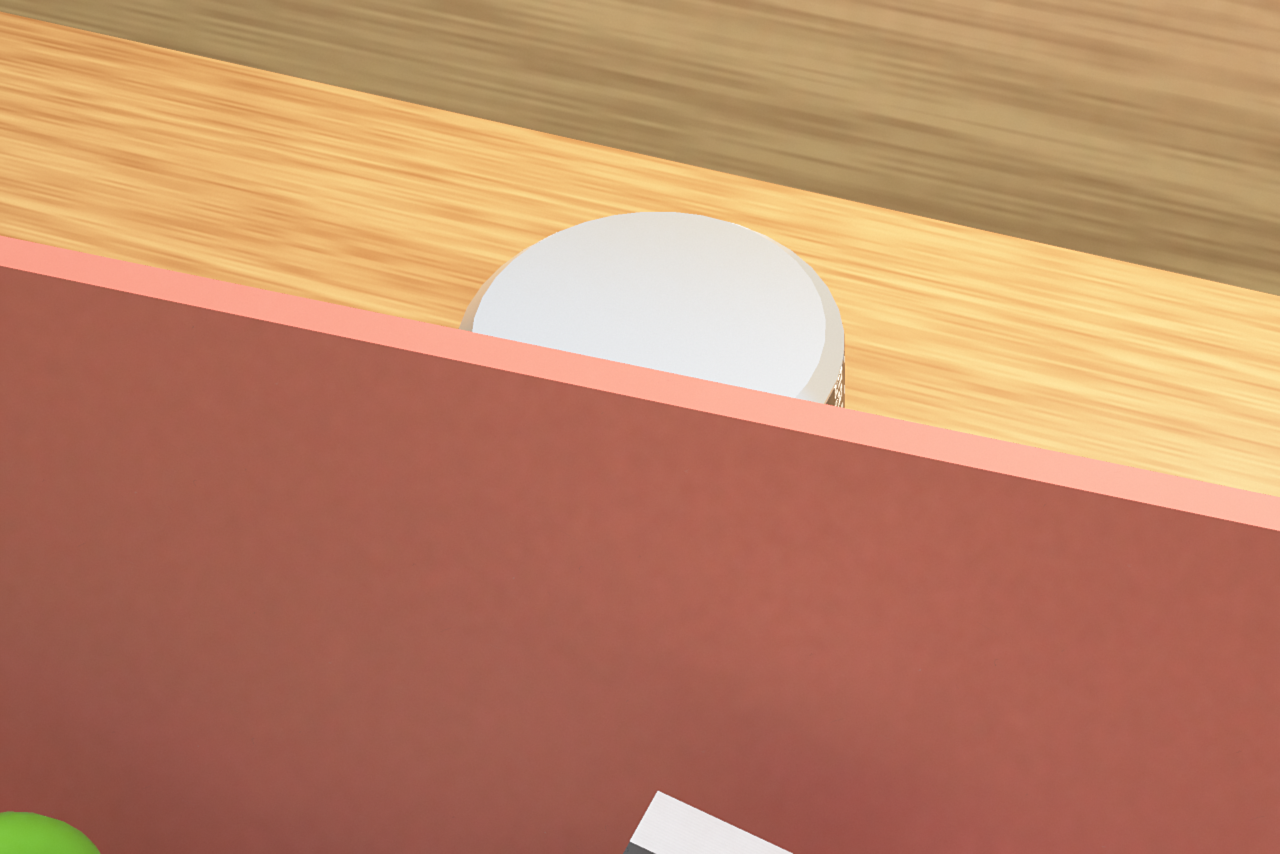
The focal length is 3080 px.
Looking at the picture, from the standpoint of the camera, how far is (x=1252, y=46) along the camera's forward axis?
0.787m

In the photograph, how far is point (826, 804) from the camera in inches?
17.29

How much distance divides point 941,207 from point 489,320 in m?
0.229

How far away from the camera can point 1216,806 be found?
0.411 metres

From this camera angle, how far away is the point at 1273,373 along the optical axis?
27.50 inches

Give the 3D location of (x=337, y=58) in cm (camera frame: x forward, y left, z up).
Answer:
(91.8, 9.0, 11.0)

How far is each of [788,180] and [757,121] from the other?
0.021 m

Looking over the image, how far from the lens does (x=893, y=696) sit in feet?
1.368

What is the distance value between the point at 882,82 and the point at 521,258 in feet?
0.623

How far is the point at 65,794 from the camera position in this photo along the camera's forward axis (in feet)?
1.663

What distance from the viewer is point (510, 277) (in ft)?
2.240

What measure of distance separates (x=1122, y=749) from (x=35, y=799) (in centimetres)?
19.4

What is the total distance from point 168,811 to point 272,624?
0.061 m

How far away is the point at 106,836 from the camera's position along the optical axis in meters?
0.512

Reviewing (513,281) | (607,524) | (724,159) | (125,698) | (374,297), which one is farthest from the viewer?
(724,159)

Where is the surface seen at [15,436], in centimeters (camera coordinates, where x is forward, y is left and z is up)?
(44.2, 9.0, -0.1)

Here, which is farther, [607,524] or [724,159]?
[724,159]

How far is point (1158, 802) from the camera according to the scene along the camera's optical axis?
0.414m

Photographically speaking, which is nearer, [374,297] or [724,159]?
[374,297]

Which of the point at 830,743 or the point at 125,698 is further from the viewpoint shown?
the point at 125,698

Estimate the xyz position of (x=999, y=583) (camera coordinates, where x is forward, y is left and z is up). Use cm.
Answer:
(39.4, -4.6, -2.0)

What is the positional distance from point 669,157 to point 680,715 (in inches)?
18.61

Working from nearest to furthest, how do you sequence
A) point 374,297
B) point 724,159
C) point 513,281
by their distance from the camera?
point 513,281
point 374,297
point 724,159
